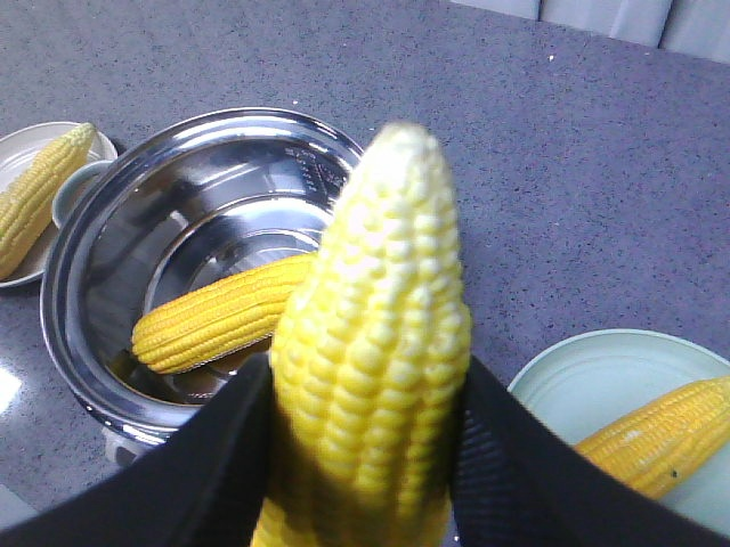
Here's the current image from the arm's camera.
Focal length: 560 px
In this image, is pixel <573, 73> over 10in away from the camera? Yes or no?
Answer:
Yes.
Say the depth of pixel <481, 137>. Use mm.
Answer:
540mm.
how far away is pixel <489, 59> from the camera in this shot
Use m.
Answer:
0.588m.
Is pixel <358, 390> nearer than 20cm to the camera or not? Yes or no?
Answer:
Yes.
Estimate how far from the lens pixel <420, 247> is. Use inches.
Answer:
3.6in.
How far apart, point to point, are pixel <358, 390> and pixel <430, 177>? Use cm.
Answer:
3.7cm.
